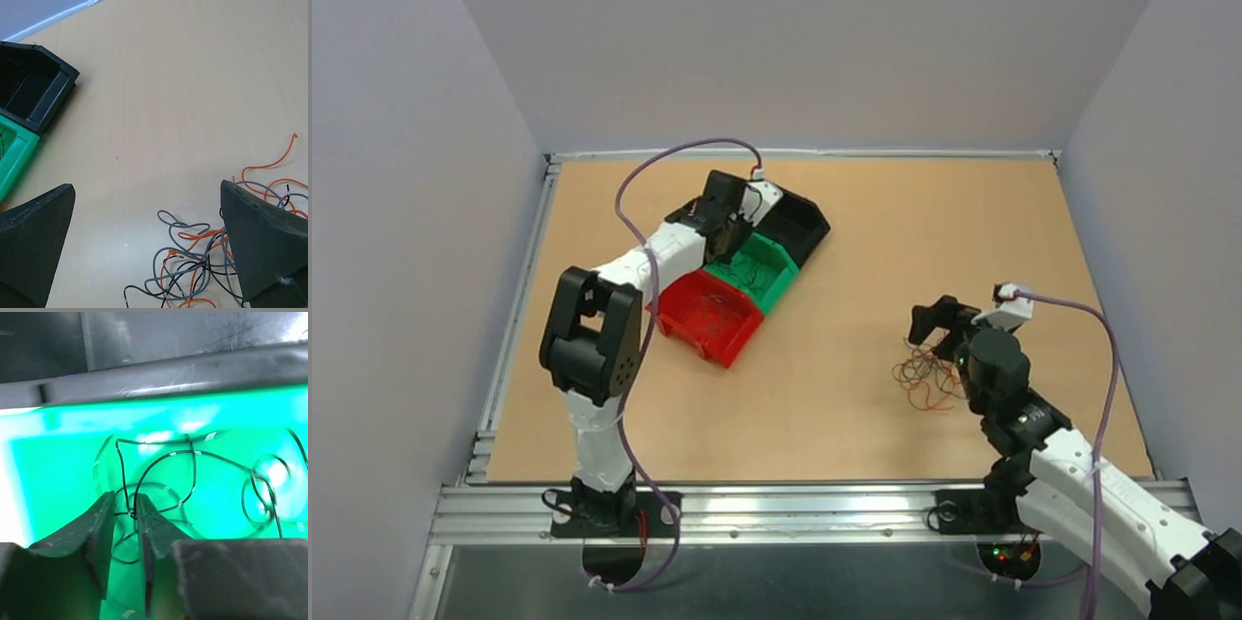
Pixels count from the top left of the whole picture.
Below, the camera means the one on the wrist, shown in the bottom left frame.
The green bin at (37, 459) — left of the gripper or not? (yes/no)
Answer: yes
